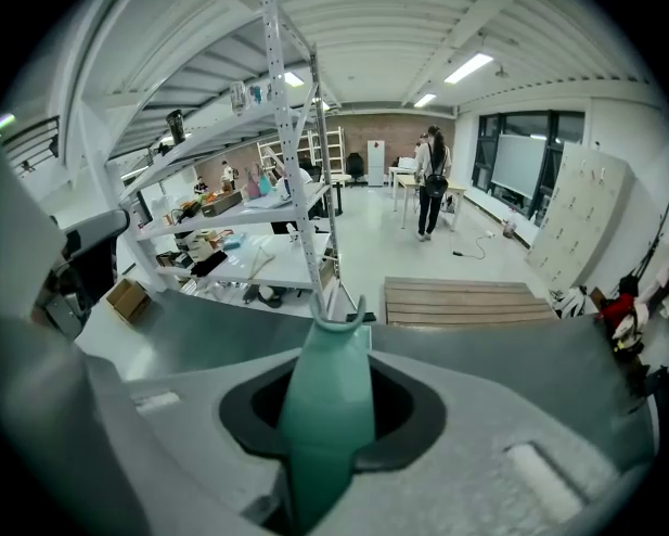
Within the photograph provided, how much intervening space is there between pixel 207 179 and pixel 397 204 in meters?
7.093

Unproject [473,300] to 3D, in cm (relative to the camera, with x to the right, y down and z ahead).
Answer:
(126.7, 29.6, 122.1)

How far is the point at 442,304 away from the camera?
48.57 inches

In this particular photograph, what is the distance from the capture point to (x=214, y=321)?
3.582 feet

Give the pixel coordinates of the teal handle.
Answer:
(330, 411)

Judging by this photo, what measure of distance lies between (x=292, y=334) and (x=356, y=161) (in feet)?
18.166

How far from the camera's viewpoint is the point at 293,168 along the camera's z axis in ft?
1.753

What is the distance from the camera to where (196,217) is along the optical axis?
2.790 feet

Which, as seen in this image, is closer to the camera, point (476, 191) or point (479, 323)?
point (479, 323)

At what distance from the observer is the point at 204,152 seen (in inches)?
35.32

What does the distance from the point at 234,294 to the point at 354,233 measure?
1.929 m

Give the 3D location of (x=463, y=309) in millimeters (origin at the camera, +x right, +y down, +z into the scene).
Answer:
(1083, 354, 1148)

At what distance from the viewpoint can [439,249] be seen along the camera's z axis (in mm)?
2100

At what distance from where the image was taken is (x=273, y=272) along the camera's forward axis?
1.019 meters

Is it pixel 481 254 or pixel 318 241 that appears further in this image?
pixel 481 254

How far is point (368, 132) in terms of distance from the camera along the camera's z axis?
4230 mm

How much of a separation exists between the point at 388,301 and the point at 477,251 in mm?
1882

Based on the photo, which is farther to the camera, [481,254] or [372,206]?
[372,206]
